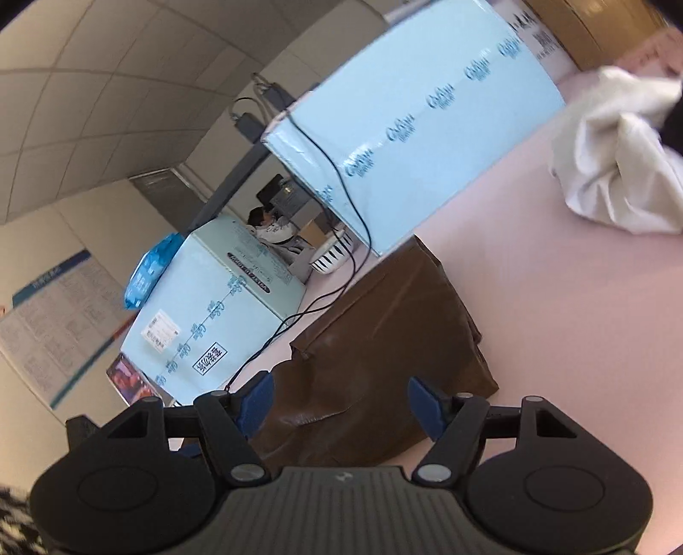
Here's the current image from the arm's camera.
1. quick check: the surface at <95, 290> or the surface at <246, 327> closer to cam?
the surface at <246, 327>
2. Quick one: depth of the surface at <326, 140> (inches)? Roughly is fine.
roughly 18 in
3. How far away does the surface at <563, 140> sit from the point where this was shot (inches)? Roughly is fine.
roughly 8 in
